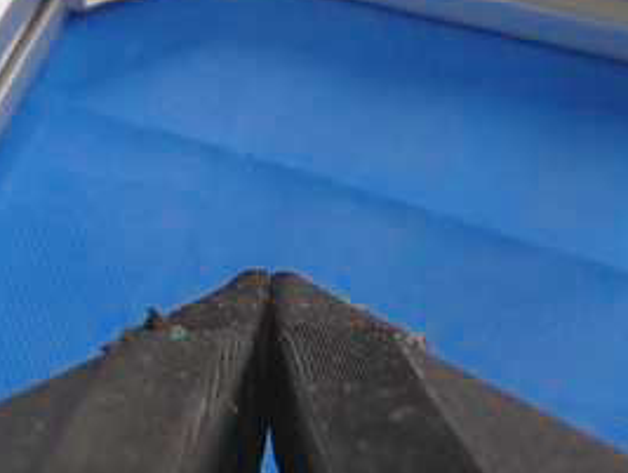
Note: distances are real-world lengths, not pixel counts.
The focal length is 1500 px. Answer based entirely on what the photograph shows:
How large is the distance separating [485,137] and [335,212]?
0.133 ft

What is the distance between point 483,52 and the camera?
34.1cm

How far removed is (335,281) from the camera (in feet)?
0.965

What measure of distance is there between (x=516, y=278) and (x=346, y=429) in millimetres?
208

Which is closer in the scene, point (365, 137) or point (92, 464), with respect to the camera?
point (92, 464)

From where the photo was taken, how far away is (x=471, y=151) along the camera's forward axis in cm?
32.0

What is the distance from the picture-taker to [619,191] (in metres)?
0.316

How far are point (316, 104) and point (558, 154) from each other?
53 millimetres

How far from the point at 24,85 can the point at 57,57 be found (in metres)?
0.013

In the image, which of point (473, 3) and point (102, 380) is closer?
point (102, 380)

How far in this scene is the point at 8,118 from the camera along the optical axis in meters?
0.315

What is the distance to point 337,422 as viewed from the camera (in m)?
0.095

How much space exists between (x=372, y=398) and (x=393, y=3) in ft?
0.837

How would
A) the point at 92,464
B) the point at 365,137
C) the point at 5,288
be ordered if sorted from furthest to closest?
the point at 365,137, the point at 5,288, the point at 92,464

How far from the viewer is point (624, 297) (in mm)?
297

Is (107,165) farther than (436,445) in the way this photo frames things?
Yes

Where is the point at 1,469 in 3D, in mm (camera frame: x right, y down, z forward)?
(-18, 13, 83)

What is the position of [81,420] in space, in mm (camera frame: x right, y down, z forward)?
(-14, 11, 92)

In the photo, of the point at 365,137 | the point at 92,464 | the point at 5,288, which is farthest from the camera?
the point at 365,137

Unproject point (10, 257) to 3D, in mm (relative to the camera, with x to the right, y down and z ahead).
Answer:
(-59, 4, 291)

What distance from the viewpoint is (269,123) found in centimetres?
32.1

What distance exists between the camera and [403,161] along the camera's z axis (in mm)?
317

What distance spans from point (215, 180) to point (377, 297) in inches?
1.72
